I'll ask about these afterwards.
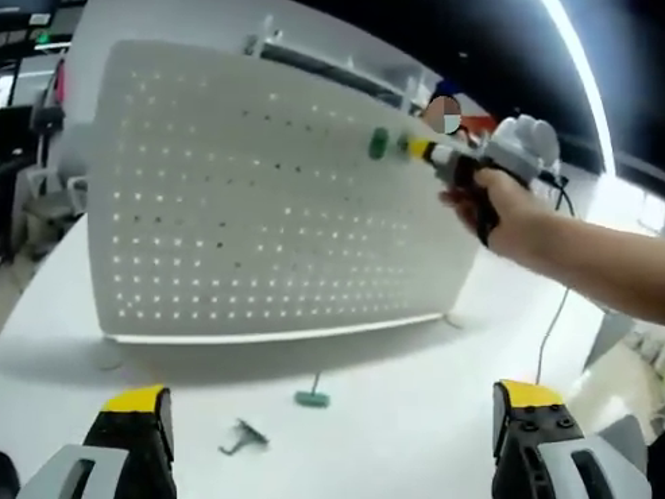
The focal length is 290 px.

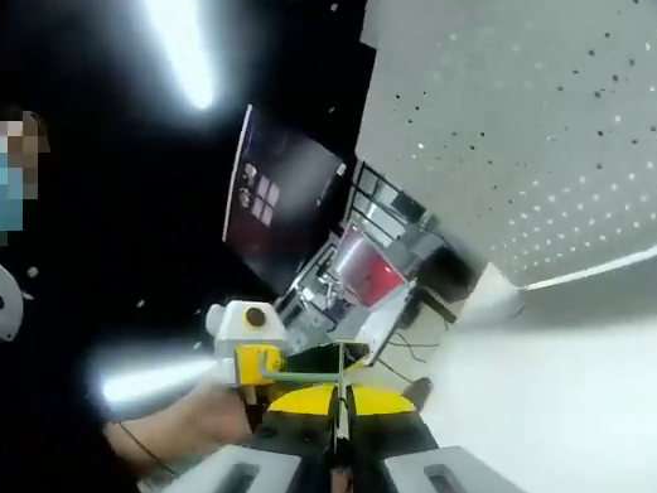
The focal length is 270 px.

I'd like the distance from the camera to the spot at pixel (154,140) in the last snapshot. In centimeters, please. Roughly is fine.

Approx. 177 centimeters.

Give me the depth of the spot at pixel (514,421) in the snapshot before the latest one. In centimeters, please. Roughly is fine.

Approx. 7 centimeters.

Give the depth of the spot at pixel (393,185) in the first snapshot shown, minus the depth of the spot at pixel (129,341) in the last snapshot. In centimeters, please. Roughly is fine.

-262 centimeters.

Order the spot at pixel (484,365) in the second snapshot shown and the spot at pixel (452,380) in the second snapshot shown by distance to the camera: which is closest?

The spot at pixel (484,365) in the second snapshot shown.

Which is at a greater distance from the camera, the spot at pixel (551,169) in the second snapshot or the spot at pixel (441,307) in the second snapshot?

The spot at pixel (441,307) in the second snapshot.

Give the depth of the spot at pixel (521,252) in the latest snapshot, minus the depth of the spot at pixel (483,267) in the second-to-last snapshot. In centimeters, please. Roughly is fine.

-91 centimeters.

